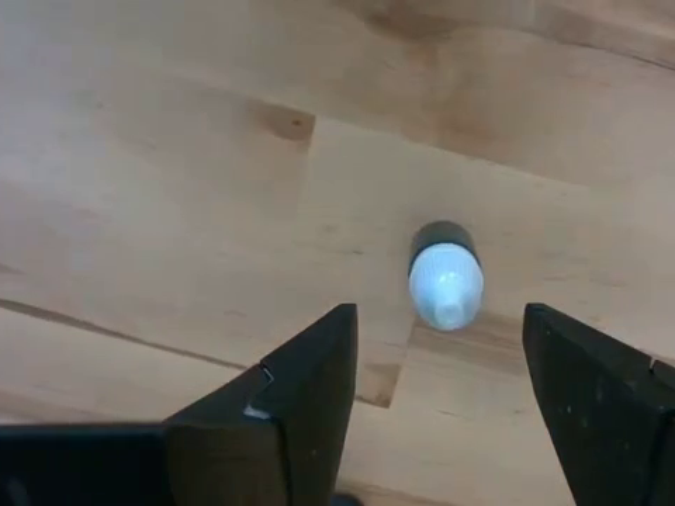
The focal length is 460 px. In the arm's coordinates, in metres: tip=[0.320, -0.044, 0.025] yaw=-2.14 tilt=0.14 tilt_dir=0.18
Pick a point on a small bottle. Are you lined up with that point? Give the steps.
Small bottle: pixel (443, 276)
Spot straight below the gripper: (450, 330)
Error right in the picture ≈ -0.002 m
Error up in the picture ≈ 0.013 m
Picture right, in the arm's axes = (cos(yaw), sin(yaw)) = (cos(-2.14), sin(-2.14)) = (-0.539, -0.842)
Picture up, in the arm's axes = (-sin(yaw), cos(yaw)) = (0.842, -0.539)
Move = error right * picture right + error up * picture up = -0.002 * (-0.539, -0.842) + 0.013 * (0.842, -0.539) = (0.012, -0.005) m
Goal = tip + move = (0.320, -0.044) + (0.012, -0.005) = (0.332, -0.049) m
Distance to move = sqrt(0.012^2 + (-0.005)^2) = 0.013 m
Lined up (within 0.02 m)? 0.013 < 0.02, so yes
